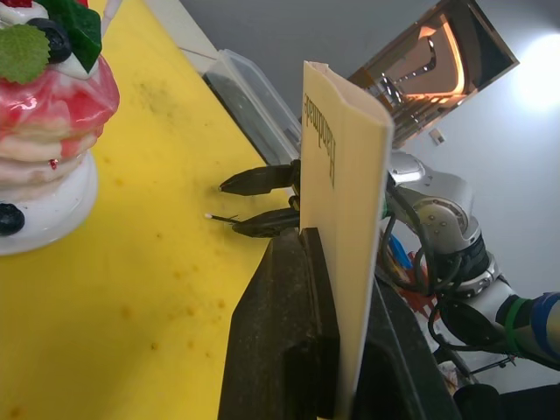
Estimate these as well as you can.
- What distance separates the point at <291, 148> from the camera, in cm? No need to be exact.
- About 47 cm.
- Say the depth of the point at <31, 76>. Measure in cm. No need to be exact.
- The point at <31, 76> sits about 10 cm away.
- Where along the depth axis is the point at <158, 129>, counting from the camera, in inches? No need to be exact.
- It's about 11 in away.
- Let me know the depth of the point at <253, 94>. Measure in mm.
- 451 mm.
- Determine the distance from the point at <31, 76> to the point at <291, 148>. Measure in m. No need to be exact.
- I'd say 0.38 m.
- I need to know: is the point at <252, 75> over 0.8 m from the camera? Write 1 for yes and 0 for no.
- 0
